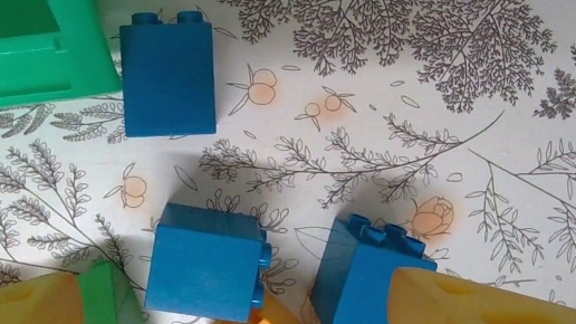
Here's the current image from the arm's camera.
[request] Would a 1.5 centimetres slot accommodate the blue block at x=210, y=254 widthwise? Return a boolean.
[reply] false
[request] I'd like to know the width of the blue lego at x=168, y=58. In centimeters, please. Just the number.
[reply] 3.1
